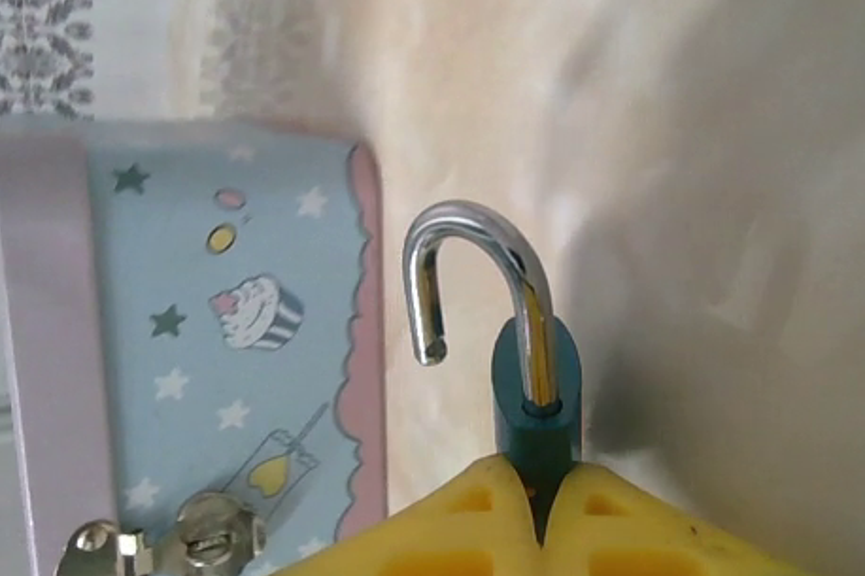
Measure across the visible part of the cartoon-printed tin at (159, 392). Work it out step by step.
Actual size: about 7.5 cm
Edge pixels: (13, 396), (383, 388)
Size in the image = sqrt((383 - 13)^2 + (396 - 388)^2) = 370 px
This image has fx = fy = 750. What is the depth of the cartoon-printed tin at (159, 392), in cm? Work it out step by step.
Distance = focal length * actual size / size in the image = 750 * 7.5 / 370 = 15.2 cm
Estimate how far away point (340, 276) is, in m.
0.17
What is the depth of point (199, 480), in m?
0.16
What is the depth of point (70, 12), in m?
0.44
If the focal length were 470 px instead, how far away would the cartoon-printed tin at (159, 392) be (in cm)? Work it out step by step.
Distance = focal length * actual size / size in the image = 470 * 7.5 / 370 = 9.5 cm
